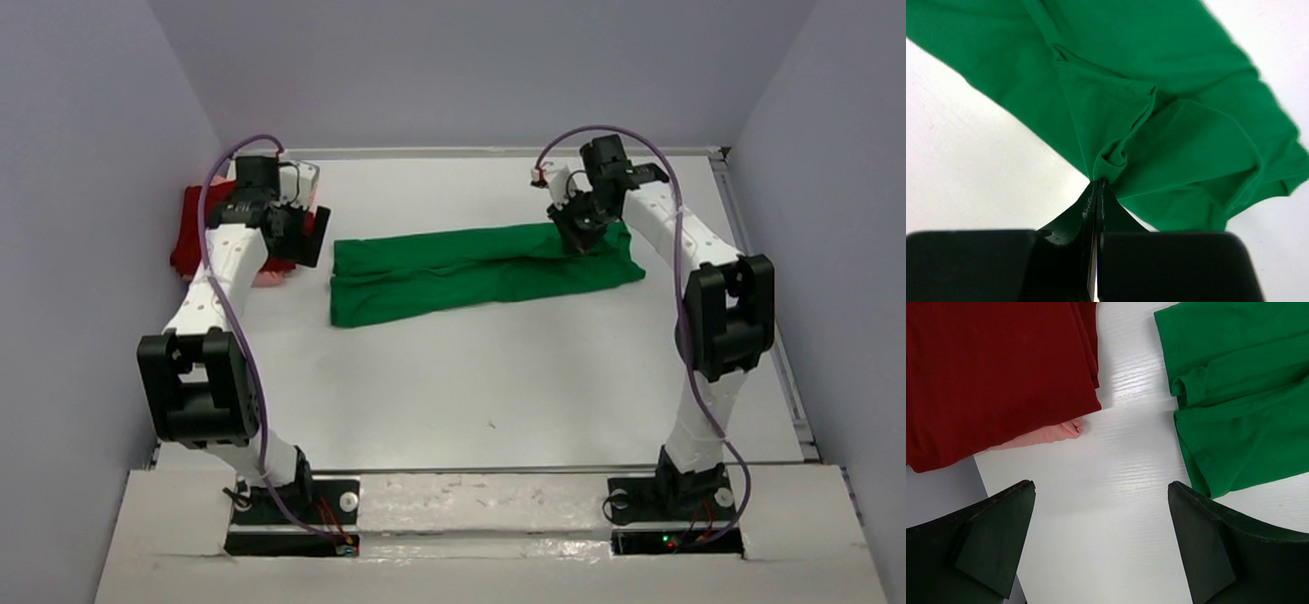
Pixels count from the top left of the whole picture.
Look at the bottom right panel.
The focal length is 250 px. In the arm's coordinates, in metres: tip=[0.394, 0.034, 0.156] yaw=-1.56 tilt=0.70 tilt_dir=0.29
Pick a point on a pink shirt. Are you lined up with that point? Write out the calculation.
Pink shirt: at (1047, 435)
Where the gripper would land if lowered straight down: (1131, 444)
Error right in the image ≈ -0.091 m
Error up in the image ≈ 0.011 m
Image right, in the arm's axes = (cos(yaw), sin(yaw)) = (cos(-1.56), sin(-1.56)) = (0.011, -1.000)
Image up, in the arm's axes = (-sin(yaw), cos(yaw)) = (1.000, 0.011)
Move = error right × image right + error up × image up = -0.091 × (0.011, -1.000) + 0.011 × (1.000, 0.011) = (0.010, 0.091) m
New position = tip + move = (0.394, 0.034) + (0.010, 0.091) = (0.404, 0.125) m
Length of the move = √(0.010² + 0.091²) = 0.092 m
Lined up (within 0.02 m)? 0.092 ≥ 0.02, so no
